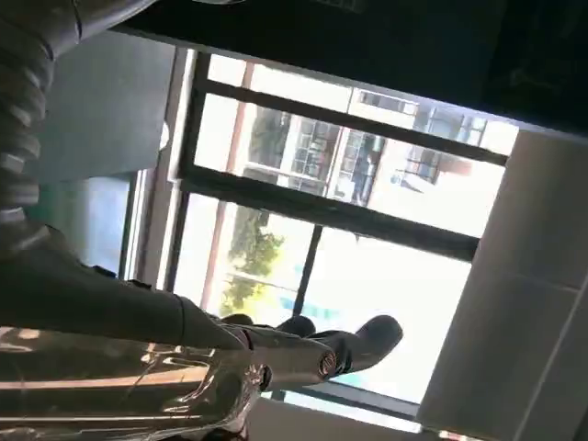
Input: How far would I have to move to get from the point at (479,384) to the point at (447,271) in a straight line, in feet? Roughly is fine.
Output: 3 ft.
Input: Say the depth of the point at (233,145). I need it in feet. Roughly is fine.
Output: 9 ft.
Input: how far away is the point at (228,190) from the point at (495,141)
I need it in feet. Roughly is fine.
Output: 6 ft.
Input: How far away does the point at (537,367) sit from the point where this was shot, in feet? Roughly is fine.
Output: 9 ft.
Input: From this vantage point, how far off is the point at (447,271), in feet? Roughly is fine.
Output: 9 ft.
Input: Taking depth into account, what's the distance between the point at (537,367) and the point at (233,145), in feet? Roughly is fine.
Output: 8 ft.
Input: The point at (228,190) — depth, in feet? Roughly is fine.
Output: 9 ft.
